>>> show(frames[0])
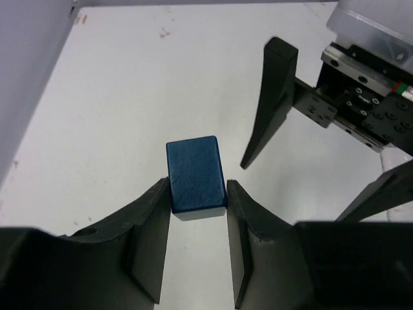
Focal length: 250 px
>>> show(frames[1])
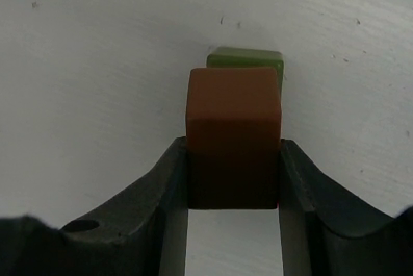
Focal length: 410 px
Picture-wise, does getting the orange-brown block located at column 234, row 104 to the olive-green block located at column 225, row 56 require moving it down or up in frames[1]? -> up
